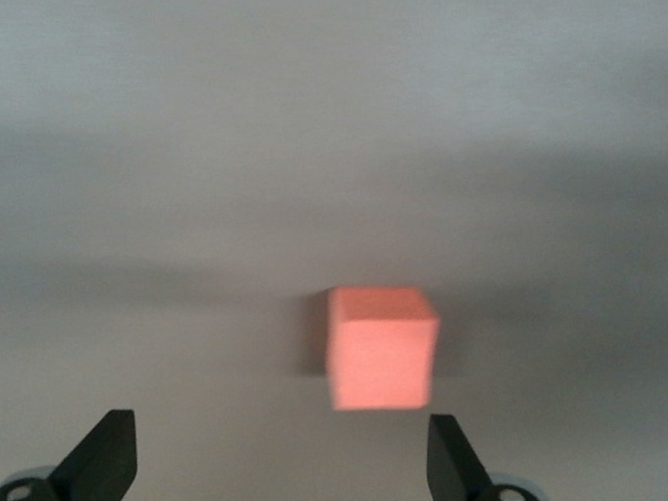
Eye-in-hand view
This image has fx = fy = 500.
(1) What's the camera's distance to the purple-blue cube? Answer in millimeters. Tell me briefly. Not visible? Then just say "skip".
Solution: skip
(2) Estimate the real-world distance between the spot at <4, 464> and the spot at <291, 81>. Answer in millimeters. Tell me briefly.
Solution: My estimate is 366 millimetres.
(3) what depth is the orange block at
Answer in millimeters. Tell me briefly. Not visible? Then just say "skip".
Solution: The depth is 313 millimetres.
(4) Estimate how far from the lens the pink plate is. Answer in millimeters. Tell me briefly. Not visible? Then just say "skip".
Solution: skip
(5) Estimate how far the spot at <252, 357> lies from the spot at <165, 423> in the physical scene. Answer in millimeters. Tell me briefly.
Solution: The distance is about 89 millimetres.
